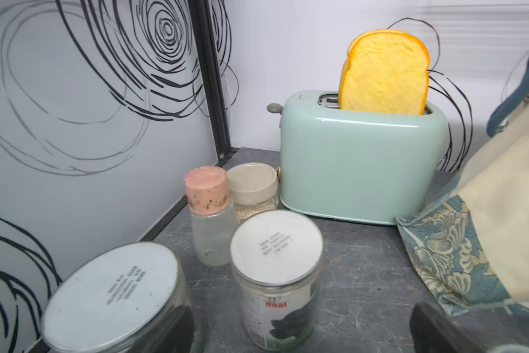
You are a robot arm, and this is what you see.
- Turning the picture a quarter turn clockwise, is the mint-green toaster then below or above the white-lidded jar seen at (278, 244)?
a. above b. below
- b
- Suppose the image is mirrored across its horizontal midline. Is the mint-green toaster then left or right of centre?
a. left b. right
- b
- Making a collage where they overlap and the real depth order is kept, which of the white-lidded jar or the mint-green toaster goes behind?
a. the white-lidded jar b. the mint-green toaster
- b
